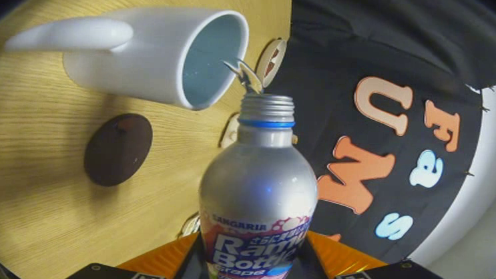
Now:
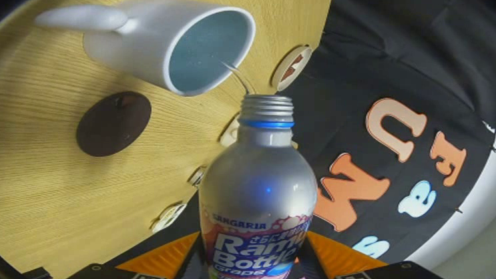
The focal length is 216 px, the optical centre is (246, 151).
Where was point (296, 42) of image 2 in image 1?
[269, 37]
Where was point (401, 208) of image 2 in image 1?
[413, 181]
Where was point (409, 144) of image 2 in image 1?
[402, 117]
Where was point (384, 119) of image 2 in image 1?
[371, 97]
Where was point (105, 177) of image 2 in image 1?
[123, 205]
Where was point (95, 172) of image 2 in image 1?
[113, 201]
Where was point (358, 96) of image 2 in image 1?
[341, 79]
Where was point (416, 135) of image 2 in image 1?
[407, 107]
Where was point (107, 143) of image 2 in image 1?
[117, 171]
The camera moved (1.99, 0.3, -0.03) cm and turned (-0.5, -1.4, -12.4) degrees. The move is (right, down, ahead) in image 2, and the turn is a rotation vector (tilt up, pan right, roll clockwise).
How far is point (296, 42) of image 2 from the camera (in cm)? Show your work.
In image 1: (269, 37)
Lens distortion: too large to triangulate
Depth by eye: about 52.1 cm
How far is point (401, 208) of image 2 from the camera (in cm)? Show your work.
In image 1: (413, 181)
Lens distortion: too large to triangulate
Depth by eye: about 74.2 cm
